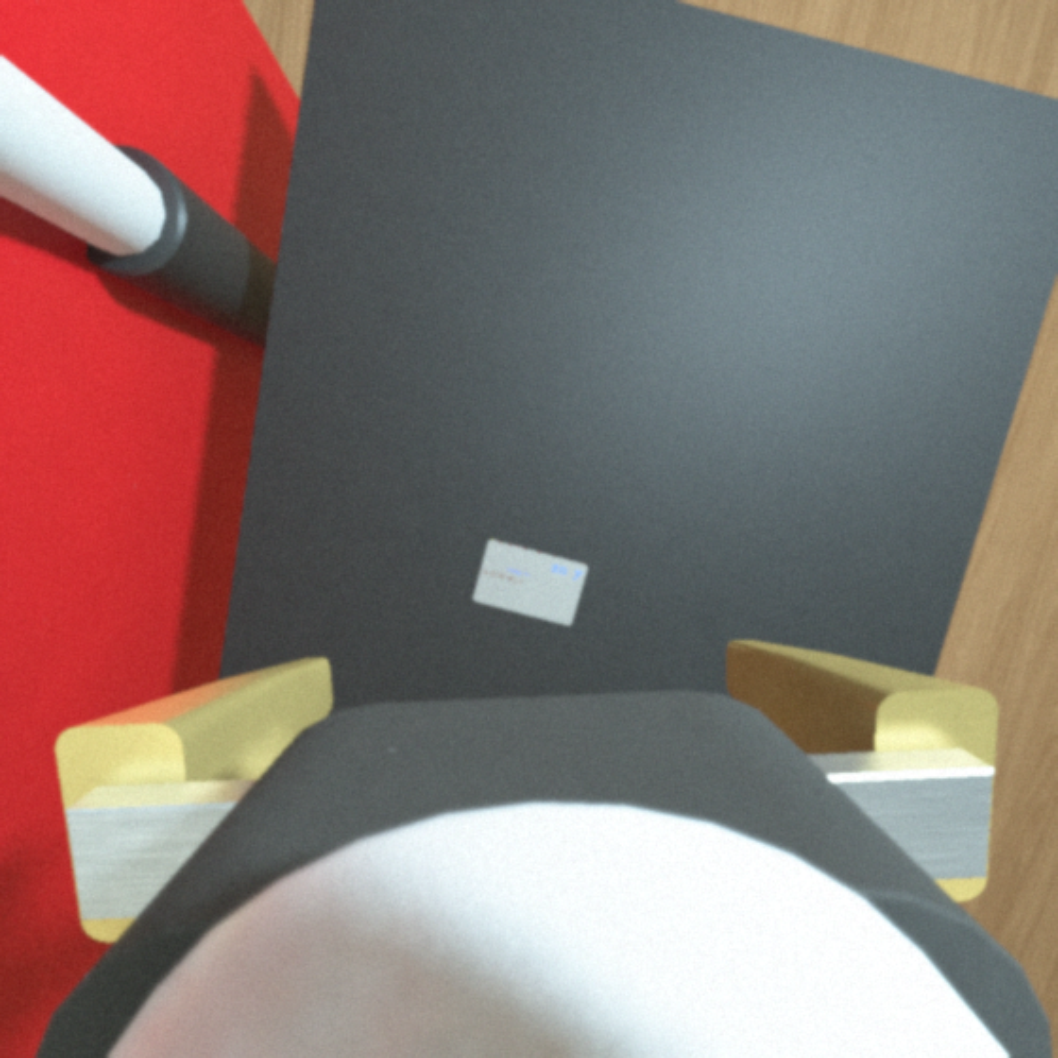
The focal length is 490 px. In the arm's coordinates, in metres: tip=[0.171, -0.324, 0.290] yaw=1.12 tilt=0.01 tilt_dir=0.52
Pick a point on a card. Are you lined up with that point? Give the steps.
Card: pixel (529, 582)
Going straight down, the gripper lands at: (520, 536)
Error right in the picture ≈ 0.006 m
Error up in the picture ≈ -0.039 m
Picture right, in the arm's axes = (cos(yaw), sin(yaw)) = (cos(1.12), sin(1.12)) = (0.436, 0.900)
Picture up, in the arm's axes = (-sin(yaw), cos(yaw)) = (-0.900, 0.436)
Move = error right × picture right + error up × picture up = 0.006 × (0.436, 0.900) + (-0.039) × (-0.900, 0.436) = (0.038, -0.012) m
Goal = tip + move = (0.171, -0.324) + (0.038, -0.012) = (0.209, -0.336) m
Length of the move = √(0.038² + (-0.012)²) = 0.040 m
Lined up (within 0.02 m)? 0.040 ≥ 0.02, so no
